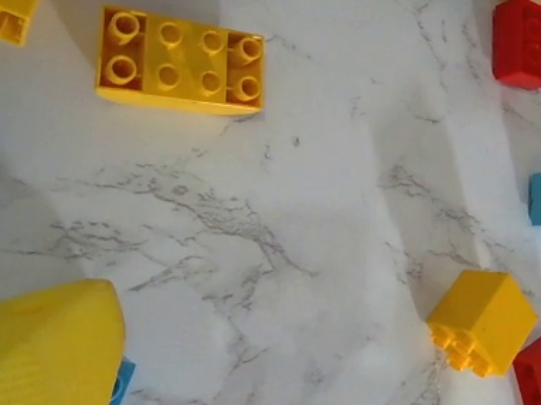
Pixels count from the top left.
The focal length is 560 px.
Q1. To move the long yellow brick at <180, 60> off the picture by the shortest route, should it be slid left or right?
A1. left

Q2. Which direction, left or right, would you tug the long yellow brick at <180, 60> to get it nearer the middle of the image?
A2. right

